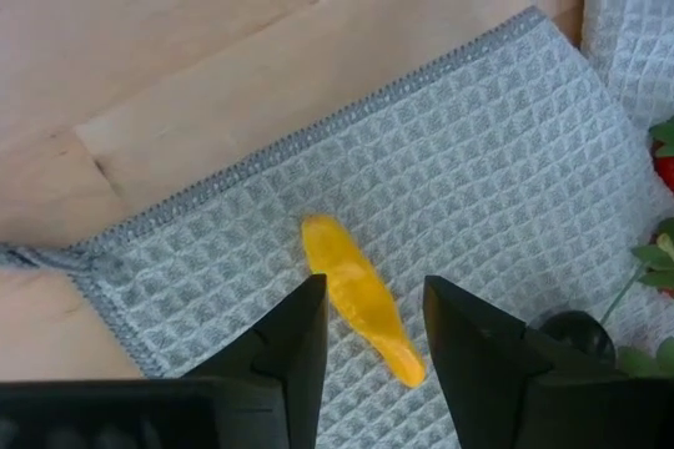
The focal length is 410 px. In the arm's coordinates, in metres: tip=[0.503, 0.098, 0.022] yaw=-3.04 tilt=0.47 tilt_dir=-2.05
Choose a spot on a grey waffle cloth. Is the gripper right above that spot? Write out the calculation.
Grey waffle cloth: pixel (481, 175)
Where the gripper would land: (370, 287)
Gap right in the picture ≈ 0.039 m
Gap up in the picture ≈ 0.035 m
Picture right, in the arm's axes = (cos(yaw), sin(yaw)) = (cos(-3.04), sin(-3.04)) = (-0.995, -0.101)
Picture up, in the arm's axes = (-sin(yaw), cos(yaw)) = (0.101, -0.995)
Move = gap right * picture right + gap up * picture up = 0.039 * (-0.995, -0.101) + 0.035 * (0.101, -0.995) = (-0.035, -0.039) m
Target = tip + move = (0.503, 0.098) + (-0.035, -0.039) = (0.468, 0.059) m
Distance to move = sqrt((-0.035)^2 + (-0.039)^2) = 0.052 m
Lined up (within 0.02 m)? 0.052 >= 0.02, so no
